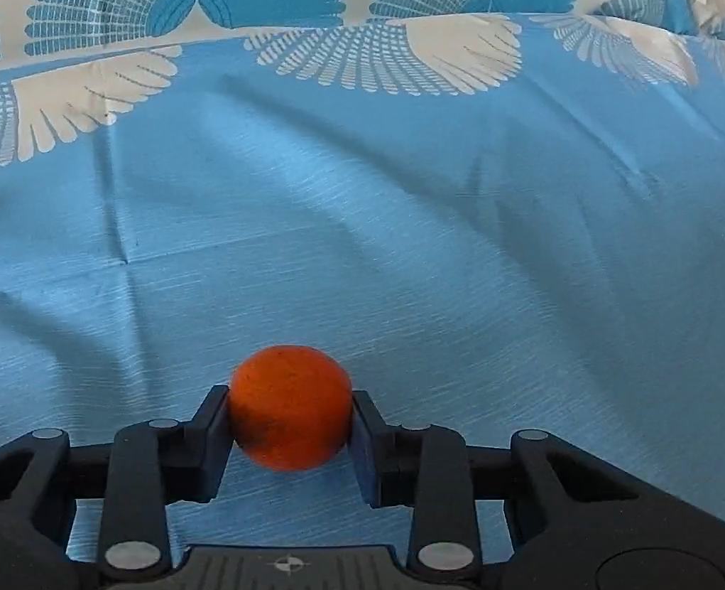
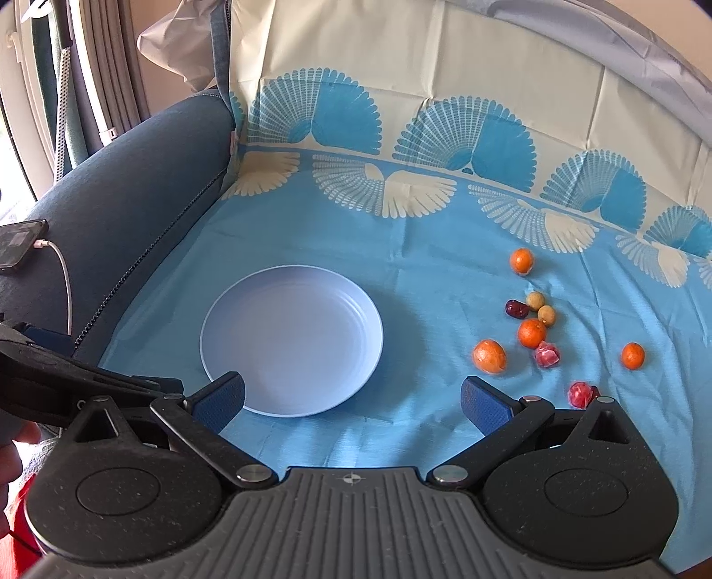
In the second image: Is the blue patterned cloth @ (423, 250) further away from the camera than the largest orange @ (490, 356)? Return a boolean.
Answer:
true
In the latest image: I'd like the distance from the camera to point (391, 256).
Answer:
0.46 meters
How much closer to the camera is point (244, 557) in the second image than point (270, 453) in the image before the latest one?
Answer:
0.09 meters
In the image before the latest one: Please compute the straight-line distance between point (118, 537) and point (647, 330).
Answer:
0.23 meters
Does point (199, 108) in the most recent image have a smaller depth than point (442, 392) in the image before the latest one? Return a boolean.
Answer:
false
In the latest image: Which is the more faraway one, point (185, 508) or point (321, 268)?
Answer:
point (321, 268)
